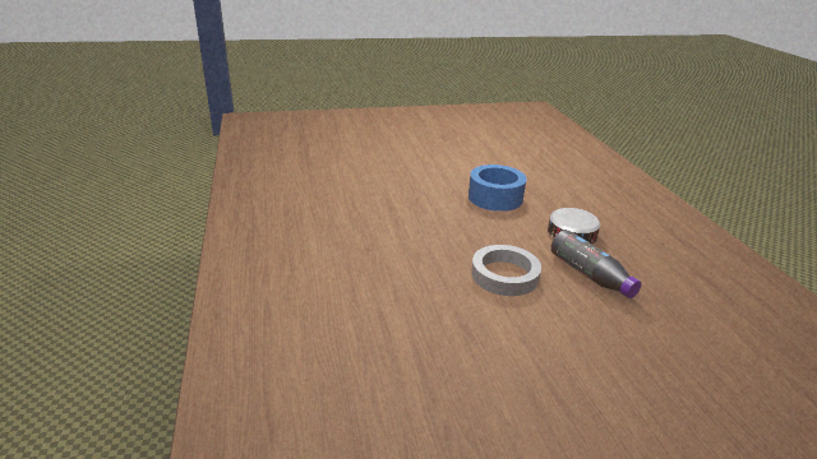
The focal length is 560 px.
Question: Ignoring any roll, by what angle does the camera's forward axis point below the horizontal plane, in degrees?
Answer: about 31 deg

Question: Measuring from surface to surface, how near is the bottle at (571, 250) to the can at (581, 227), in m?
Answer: about 0.010 m

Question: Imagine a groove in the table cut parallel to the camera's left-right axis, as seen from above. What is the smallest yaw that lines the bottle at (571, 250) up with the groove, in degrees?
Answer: about 59 deg

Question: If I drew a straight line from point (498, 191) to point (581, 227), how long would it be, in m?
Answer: about 0.168 m

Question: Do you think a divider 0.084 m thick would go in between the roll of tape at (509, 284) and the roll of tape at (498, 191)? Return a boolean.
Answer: true

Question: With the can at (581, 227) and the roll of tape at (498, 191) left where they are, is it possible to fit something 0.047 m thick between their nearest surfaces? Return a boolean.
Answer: true

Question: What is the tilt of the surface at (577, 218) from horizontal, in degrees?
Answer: about 0 deg

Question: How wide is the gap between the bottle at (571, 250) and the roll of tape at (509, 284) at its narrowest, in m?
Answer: about 0.045 m

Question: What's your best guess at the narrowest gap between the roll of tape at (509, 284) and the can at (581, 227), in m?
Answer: about 0.093 m

